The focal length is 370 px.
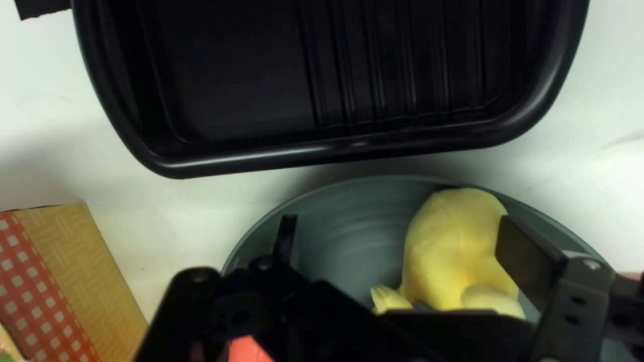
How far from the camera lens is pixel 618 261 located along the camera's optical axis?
0.691 feet

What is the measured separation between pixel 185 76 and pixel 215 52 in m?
0.026

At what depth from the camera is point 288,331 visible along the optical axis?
0.098 m

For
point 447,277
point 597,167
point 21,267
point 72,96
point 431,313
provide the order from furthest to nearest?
1. point 72,96
2. point 21,267
3. point 597,167
4. point 447,277
5. point 431,313

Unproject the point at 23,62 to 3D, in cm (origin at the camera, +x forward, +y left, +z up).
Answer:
(25.8, 21.0, 8.4)

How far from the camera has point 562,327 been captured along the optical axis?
0.267ft

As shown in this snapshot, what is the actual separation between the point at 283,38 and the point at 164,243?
17.6 cm

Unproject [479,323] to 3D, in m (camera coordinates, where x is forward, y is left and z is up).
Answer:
(0.092, -0.039, -0.035)

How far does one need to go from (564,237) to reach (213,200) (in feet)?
0.698

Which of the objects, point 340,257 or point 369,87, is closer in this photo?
point 369,87

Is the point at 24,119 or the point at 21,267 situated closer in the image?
the point at 21,267

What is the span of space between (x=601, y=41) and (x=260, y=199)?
0.209 metres

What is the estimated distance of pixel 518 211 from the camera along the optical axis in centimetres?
18.7

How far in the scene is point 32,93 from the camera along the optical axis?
26.5cm

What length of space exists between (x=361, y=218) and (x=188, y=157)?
0.369 ft

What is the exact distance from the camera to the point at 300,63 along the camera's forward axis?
0.707 feet

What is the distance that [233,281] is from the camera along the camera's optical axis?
11.5 cm

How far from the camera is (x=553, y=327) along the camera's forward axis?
8.1 centimetres

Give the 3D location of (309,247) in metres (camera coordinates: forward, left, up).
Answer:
(0.239, 0.009, -0.042)

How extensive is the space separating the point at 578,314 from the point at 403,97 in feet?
0.479

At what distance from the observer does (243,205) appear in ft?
0.840

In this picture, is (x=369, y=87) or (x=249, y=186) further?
(x=249, y=186)

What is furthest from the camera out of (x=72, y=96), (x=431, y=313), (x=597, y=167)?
(x=72, y=96)
